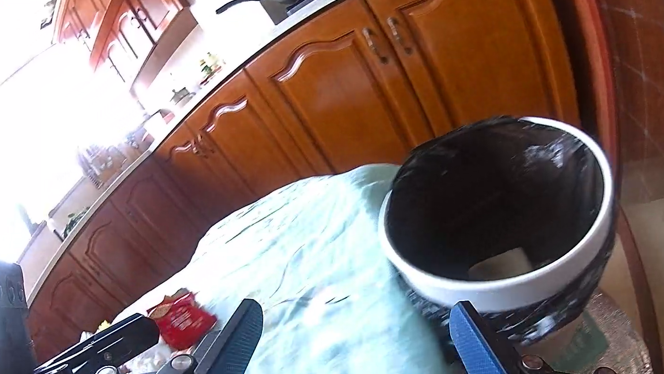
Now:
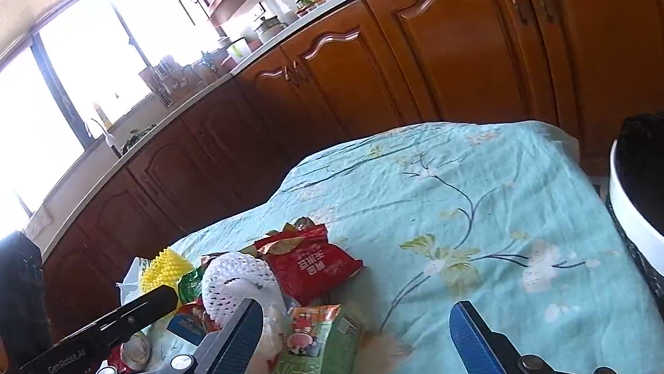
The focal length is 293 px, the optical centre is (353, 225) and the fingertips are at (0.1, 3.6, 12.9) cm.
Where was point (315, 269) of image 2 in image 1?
[185, 325]
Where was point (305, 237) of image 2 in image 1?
[174, 304]
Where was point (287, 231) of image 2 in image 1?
[165, 299]
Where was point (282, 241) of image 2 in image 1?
[159, 308]
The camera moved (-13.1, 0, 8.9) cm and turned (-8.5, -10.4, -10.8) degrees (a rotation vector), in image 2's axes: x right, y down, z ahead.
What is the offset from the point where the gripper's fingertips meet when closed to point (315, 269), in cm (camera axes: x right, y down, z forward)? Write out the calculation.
Same point in image 1: (185, 325)
Lens distortion: too large to triangulate
Depth by eye ≈ 26.2 cm
Right of the camera = (x − centre x) × depth / focal length = (315 − 353) × 26.2 / 293 = -3.4 cm
Down from the camera = (y − centre y) × depth / focal length = (269 − 225) × 26.2 / 293 = 3.9 cm
Offset = (right, down, depth) − fingertips = (-3.4, 3.9, 26.2) − (0.1, 3.6, 12.9) = (-3.5, 0.3, 13.3) cm
Between the fingers? no
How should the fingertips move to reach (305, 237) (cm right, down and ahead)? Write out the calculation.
Same point in image 1: (174, 304)
Lens distortion: too large to triangulate
Depth by eye ≈ 25.6 cm
Right of the camera = (x − centre x) × depth / focal length = (305 − 353) × 25.6 / 293 = -4.2 cm
Down from the camera = (y − centre y) × depth / focal length = (237 − 225) × 25.6 / 293 = 1.0 cm
Offset = (right, down, depth) − fingertips = (-4.2, 1.0, 25.6) − (0.1, 3.6, 12.9) = (-4.3, -2.6, 12.7) cm
Between the fingers? no
